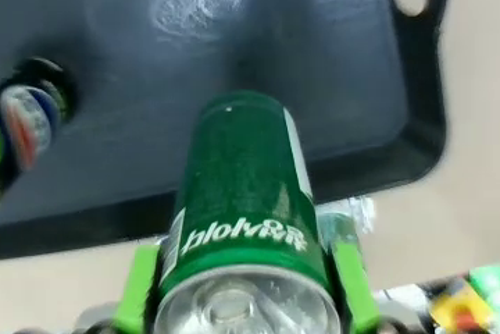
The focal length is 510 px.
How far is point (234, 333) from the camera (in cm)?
11.4
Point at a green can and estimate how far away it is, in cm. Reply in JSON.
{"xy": [246, 319], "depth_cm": 11.4}
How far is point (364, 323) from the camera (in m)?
0.101
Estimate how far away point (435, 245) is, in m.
0.548
